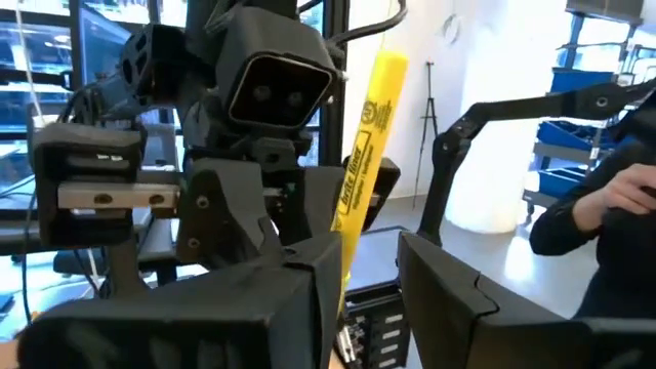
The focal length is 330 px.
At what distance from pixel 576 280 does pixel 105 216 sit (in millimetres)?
3091

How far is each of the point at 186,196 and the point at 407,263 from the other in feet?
0.335

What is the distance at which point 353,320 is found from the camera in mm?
738

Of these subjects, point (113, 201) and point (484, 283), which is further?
point (113, 201)

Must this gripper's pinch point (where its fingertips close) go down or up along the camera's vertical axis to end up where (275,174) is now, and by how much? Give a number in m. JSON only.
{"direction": "up", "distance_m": 0.026}

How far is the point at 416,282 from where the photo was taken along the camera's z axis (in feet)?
0.274

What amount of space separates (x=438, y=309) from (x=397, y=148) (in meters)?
3.590

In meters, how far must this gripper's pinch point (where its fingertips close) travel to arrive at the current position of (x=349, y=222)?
0.009

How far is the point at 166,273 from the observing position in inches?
32.93

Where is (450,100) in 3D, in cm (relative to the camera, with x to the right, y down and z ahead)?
(118.2, -85.9, 327.3)

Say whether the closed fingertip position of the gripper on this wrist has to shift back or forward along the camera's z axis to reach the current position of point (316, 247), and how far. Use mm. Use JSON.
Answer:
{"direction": "back", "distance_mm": 19}

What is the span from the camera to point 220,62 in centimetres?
16.7

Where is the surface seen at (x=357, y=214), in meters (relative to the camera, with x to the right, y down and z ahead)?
(0.008, 0.008, 0.105)

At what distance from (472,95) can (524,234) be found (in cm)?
143.1

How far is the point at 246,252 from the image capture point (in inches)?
5.43

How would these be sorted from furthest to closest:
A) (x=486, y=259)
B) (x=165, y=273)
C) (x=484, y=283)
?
(x=486, y=259), (x=165, y=273), (x=484, y=283)

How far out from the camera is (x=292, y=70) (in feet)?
0.509

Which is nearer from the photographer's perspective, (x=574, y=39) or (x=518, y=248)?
(x=518, y=248)

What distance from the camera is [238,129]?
17.7 centimetres

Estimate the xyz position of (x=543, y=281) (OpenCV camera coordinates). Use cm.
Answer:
(157.1, 69.1, 242.7)

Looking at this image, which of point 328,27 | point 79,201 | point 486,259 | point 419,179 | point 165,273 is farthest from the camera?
point 419,179

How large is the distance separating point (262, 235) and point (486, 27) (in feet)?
11.185

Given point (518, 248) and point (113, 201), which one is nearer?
point (113, 201)

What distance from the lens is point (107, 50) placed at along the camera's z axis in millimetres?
776

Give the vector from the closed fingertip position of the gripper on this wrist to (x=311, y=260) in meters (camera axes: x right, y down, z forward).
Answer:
(-0.015, -0.001, -0.029)

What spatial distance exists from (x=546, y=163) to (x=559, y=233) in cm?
360.8

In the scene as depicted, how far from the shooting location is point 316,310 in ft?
0.236
